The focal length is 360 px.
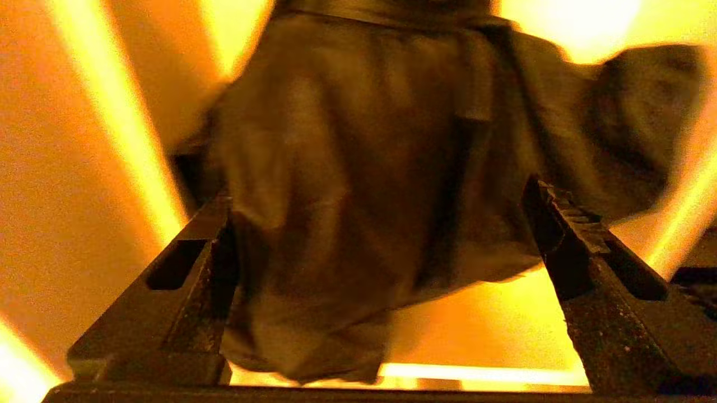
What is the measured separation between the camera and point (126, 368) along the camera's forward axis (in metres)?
0.06

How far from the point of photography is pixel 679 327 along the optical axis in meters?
0.07

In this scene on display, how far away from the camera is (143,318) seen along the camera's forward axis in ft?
0.21

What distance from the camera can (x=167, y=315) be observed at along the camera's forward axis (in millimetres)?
67

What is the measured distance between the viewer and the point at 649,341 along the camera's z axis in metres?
0.07

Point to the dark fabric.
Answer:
[347,168]
